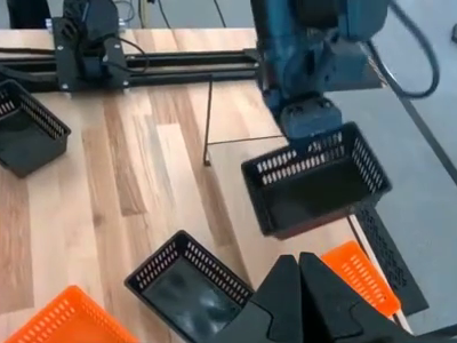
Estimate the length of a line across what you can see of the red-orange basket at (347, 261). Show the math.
True size ≈ 11.7 cm
Edges: (336, 248), (400, 307)
Apparent size = √((400 − 336)² + (307 − 248)²) = 87 px
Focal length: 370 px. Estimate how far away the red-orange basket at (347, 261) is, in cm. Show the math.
Depth = focal length × true size / apparent size = 370 × 11.7 / 87 = 49.8 cm
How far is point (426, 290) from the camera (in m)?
1.64
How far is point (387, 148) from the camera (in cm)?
206.3
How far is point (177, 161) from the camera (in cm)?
67.1
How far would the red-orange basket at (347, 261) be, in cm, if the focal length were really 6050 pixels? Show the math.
Depth = focal length × true size / apparent size = 6050 × 11.7 / 87 = 813.6 cm
